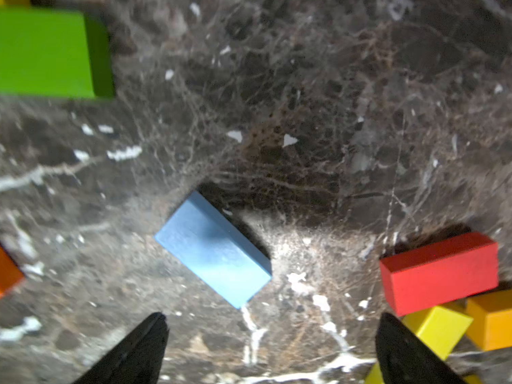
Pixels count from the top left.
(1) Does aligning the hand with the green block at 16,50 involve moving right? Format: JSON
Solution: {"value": false}
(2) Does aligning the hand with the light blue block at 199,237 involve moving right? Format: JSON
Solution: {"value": false}
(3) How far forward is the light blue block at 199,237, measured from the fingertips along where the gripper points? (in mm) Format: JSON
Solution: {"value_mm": 32}
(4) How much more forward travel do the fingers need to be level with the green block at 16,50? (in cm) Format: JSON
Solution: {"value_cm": 4.3}
